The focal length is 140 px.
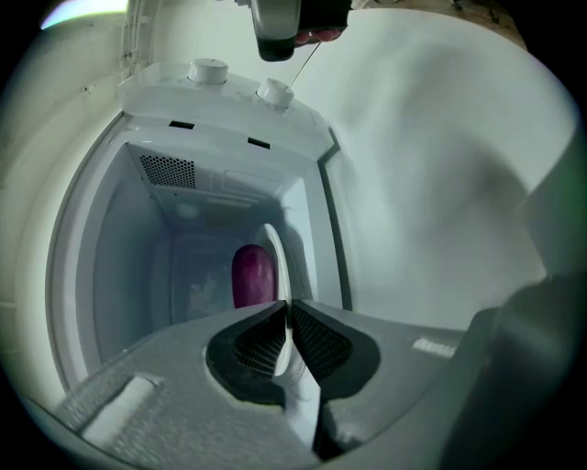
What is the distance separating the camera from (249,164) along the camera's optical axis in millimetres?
128

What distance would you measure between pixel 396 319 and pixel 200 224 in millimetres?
289

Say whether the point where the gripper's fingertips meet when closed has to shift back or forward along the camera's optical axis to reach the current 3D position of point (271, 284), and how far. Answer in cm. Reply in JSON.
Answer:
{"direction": "forward", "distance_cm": 2.3}

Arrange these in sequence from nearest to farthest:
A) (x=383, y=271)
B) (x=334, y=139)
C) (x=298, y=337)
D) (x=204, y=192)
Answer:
(x=298, y=337), (x=383, y=271), (x=204, y=192), (x=334, y=139)

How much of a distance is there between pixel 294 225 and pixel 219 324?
0.397 feet

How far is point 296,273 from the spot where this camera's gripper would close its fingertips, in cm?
4.0

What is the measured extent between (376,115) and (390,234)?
13.8cm

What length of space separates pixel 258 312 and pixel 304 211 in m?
0.105

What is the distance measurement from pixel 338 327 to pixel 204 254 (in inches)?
9.63

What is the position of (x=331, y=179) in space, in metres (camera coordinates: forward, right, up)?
(0.180, 0.054, 0.071)

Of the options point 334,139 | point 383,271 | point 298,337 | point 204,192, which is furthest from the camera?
point 334,139

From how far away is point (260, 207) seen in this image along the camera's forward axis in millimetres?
195

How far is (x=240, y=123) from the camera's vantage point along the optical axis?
0.116 metres

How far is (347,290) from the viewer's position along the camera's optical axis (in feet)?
0.488

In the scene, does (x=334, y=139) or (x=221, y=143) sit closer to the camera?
(x=221, y=143)

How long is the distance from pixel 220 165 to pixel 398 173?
17.1 cm

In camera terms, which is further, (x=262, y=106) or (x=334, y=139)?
(x=334, y=139)

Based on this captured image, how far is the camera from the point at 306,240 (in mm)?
139

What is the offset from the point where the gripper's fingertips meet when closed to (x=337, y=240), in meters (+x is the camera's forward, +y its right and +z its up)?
(0.059, 0.048, 0.042)

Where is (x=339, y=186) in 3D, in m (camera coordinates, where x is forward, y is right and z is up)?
(0.169, 0.061, 0.057)

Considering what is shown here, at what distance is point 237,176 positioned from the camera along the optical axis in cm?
13.7

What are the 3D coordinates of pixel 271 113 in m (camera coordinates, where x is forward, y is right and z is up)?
(0.119, -0.021, 0.123)

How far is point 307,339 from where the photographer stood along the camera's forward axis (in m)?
0.083

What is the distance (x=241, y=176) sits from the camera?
139mm

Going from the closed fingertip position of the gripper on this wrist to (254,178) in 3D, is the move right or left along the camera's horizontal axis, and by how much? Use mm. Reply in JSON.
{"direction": "left", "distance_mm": 50}

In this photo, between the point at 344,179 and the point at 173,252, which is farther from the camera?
the point at 173,252

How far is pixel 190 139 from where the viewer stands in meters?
0.093
